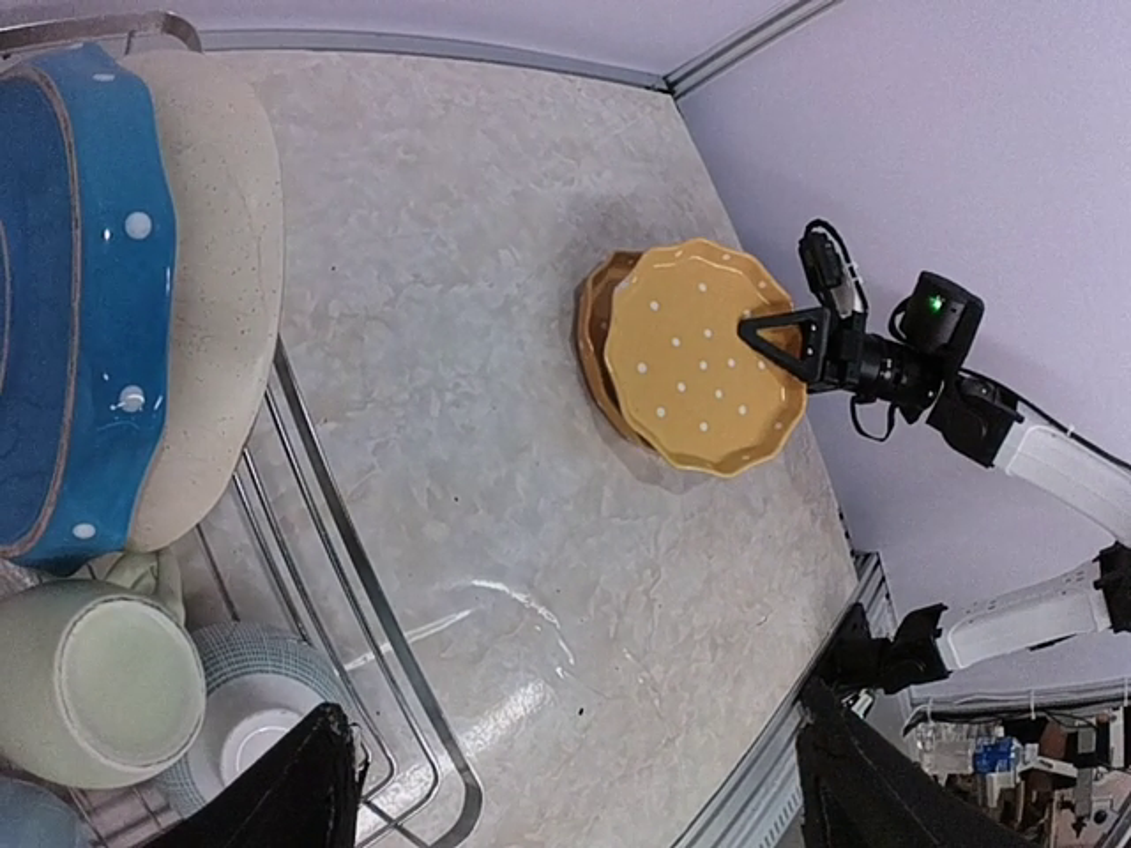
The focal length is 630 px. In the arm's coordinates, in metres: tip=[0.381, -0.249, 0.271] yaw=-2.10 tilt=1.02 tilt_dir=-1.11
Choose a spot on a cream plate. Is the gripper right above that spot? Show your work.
Cream plate: pixel (214, 128)
Where the gripper would land: (271, 664)
Gap right in the picture ≈ -0.073 m
Gap up in the picture ≈ 0.157 m
Picture right, in the arm's axes = (cos(yaw), sin(yaw)) = (cos(-2.10), sin(-2.10)) = (-0.505, -0.863)
Picture up, in the arm's axes = (-sin(yaw), cos(yaw)) = (0.863, -0.505)
Move = gap right × picture right + gap up × picture up = -0.073 × (-0.505, -0.863) + 0.157 × (0.863, -0.505) = (0.172, -0.016) m
New position = tip + move = (0.381, -0.249) + (0.172, -0.016) = (0.553, -0.265) m
Distance to move = √(0.172² + (-0.016)²) = 0.173 m
Lined up (within 0.02 m)? 0.173 ≥ 0.02, so no
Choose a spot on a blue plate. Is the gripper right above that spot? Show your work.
Blue plate: pixel (89, 221)
Where the gripper would land: (271, 664)
Gap right in the picture ≈ -0.098 m
Gap up in the picture ≈ 0.110 m
Picture right, in the arm's axes = (cos(yaw), sin(yaw)) = (cos(-2.10), sin(-2.10)) = (-0.505, -0.863)
Picture up, in the arm's axes = (-sin(yaw), cos(yaw)) = (0.863, -0.505)
Move = gap right × picture right + gap up × picture up = -0.098 × (-0.505, -0.863) + 0.110 × (0.863, -0.505) = (0.144, 0.029) m
New position = tip + move = (0.381, -0.249) + (0.144, 0.029) = (0.525, -0.220) m
Distance to move = √(0.144² + 0.029²) = 0.147 m
Lined up (within 0.02 m)? 0.147 ≥ 0.02, so no
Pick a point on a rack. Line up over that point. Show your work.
Rack: pixel (276, 557)
Where the gripper would land: (271, 664)
Gap right in the picture ≈ 0.017 m
Gap up in the picture ≈ 0.054 m
Picture right, in the arm's axes = (cos(yaw), sin(yaw)) = (cos(-2.10), sin(-2.10)) = (-0.505, -0.863)
Picture up, in the arm's axes = (-sin(yaw), cos(yaw)) = (0.863, -0.505)
Move = gap right × picture right + gap up × picture up = 0.017 × (-0.505, -0.863) + 0.054 × (0.863, -0.505) = (0.038, -0.042) m
New position = tip + move = (0.381, -0.249) + (0.038, -0.042) = (0.419, -0.291) m
Distance to move = √(0.038² + (-0.042)²) = 0.057 m
Lined up to begin with (within 0.02 m)? 0.057 ≥ 0.02, so no
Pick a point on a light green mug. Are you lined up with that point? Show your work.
Light green mug: pixel (99, 663)
Where the gripper would land: (271, 664)
Gap right in the picture ≈ -0.074 m
Gap up in the picture ≈ 0.000 m
Picture right, in the arm's axes = (cos(yaw), sin(yaw)) = (cos(-2.10), sin(-2.10)) = (-0.505, -0.863)
Picture up, in the arm's axes = (-sin(yaw), cos(yaw)) = (0.863, -0.505)
Move = gap right × picture right + gap up × picture up = -0.074 × (-0.505, -0.863) + 0.000 × (0.863, -0.505) = (0.037, 0.064) m
New position = tip + move = (0.381, -0.249) + (0.037, 0.064) = (0.418, -0.185) m
Distance to move = √(0.037² + 0.064²) = 0.074 m
Lined up (within 0.02 m)? 0.074 ≥ 0.02, so no
